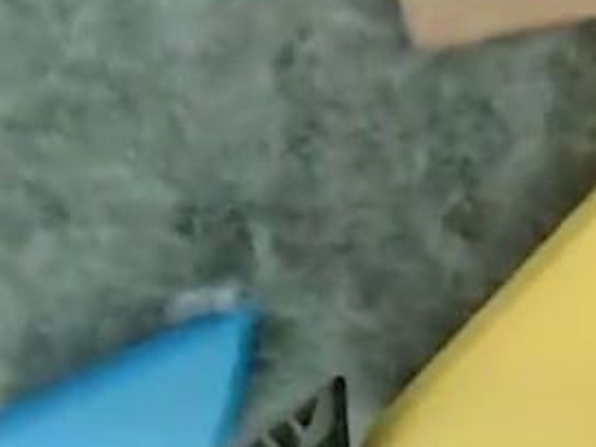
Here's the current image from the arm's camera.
the spot at (248, 331) depth from viewpoint: 12.5 cm
the spot at (158, 49) z-depth: 11.9 cm
the spot at (327, 204) depth value: 12.0 cm
real distance the spot at (268, 391) to the spot at (20, 123): 4.5 cm
the spot at (158, 49) ↔ the spot at (406, 187) distance: 3.2 cm
the spot at (172, 377) distance from lens: 12.7 cm
the spot at (172, 377) to the spot at (248, 331) dist: 1.1 cm
